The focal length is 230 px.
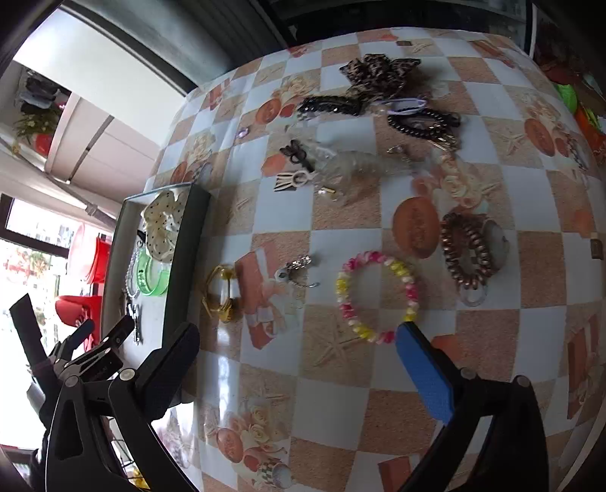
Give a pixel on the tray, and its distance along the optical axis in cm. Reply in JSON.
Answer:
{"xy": [188, 242], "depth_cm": 25.4}

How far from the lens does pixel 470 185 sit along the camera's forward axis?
0.15 metres

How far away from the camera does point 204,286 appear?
0.823 feet

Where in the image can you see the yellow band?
[221,293]

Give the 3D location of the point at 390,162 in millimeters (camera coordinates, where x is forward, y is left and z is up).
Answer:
(165, -75, 77)

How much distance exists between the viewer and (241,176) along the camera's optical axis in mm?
264

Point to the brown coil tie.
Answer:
(467, 249)

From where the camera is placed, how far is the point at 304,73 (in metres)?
0.27

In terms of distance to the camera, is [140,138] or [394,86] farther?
[140,138]

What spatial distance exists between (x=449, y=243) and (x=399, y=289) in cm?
5.3

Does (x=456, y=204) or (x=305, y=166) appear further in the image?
(x=305, y=166)

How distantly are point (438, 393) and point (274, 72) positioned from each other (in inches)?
17.52

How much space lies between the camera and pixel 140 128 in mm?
539

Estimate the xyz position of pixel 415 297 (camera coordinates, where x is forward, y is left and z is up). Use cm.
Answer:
(15.6, -8.8, -2.9)

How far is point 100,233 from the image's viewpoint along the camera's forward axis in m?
1.36

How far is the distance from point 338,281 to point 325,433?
13.9 cm

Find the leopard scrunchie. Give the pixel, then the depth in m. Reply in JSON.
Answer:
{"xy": [378, 74], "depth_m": 0.182}

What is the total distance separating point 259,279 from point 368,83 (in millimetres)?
219

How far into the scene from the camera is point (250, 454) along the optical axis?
184 mm

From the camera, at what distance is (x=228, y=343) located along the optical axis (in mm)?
222

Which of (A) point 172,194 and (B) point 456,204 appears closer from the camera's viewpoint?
(B) point 456,204

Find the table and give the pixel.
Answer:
[492, 332]
